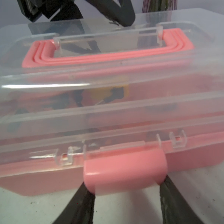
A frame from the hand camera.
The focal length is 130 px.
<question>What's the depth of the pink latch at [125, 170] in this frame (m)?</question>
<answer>0.074</answer>
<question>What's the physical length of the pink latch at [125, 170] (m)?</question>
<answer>0.050</answer>
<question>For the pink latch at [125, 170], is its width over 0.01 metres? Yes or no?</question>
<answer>yes</answer>
